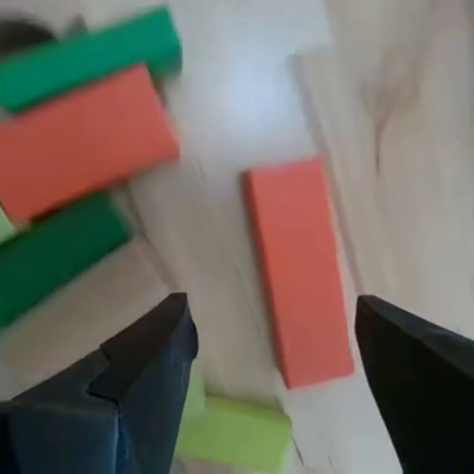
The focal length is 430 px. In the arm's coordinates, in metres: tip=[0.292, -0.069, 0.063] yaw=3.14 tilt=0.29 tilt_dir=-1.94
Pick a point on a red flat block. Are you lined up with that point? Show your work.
Red flat block: at (300, 269)
Where the gripper would land: (246, 271)
Error right in the picture ≈ 0.019 m
Error up in the picture ≈ 0.003 m
Picture right, in the arm's axes = (cos(yaw), sin(yaw)) = (cos(3.14), sin(3.14)) = (-1.000, 0.002)
Picture up, in the arm's axes = (-sin(yaw), cos(yaw)) = (-0.002, -1.000)
Move = error right × picture right + error up × picture up = 0.019 × (-1.000, 0.002) + 0.003 × (-0.002, -1.000) = (-0.019, -0.003) m
New position = tip + move = (0.292, -0.069) + (-0.019, -0.003) = (0.273, -0.072) m
Distance to move = √((-0.019)² + (-0.003)²) = 0.019 m
Lined up (within 0.02 m)? 0.019 < 0.02, so yes
